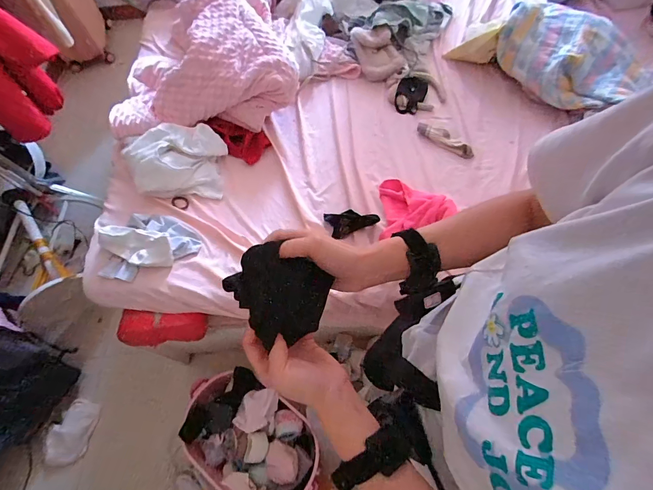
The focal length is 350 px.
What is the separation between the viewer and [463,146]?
1.055 metres

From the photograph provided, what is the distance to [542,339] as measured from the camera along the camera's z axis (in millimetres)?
236

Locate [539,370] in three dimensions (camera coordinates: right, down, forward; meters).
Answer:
(0.141, 0.083, 0.234)

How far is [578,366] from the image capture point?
0.696 ft

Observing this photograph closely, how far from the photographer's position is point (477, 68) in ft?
3.977

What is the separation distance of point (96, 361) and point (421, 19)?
1.770 meters

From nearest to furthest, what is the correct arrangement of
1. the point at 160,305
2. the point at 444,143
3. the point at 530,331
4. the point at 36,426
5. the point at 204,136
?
the point at 530,331, the point at 160,305, the point at 204,136, the point at 444,143, the point at 36,426

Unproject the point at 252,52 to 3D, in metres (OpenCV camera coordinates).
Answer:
(-0.209, -0.544, 1.004)

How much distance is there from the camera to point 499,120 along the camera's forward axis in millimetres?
1088

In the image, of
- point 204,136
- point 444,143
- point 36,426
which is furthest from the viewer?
point 36,426

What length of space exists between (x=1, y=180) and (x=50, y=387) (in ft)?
2.761

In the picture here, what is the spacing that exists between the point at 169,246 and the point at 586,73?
1.282 metres

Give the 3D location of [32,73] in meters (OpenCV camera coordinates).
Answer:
(-1.036, -0.603, 1.250)

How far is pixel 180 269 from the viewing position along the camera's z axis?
852 millimetres

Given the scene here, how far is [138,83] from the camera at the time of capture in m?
1.134

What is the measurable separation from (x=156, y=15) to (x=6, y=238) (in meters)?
1.122

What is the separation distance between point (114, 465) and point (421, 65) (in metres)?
1.802

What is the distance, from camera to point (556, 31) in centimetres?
111.4

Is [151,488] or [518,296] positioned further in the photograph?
[151,488]

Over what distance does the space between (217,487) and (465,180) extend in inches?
45.65

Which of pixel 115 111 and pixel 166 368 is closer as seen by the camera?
pixel 115 111

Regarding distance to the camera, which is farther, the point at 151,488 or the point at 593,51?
the point at 151,488

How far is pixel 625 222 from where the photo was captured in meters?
0.202
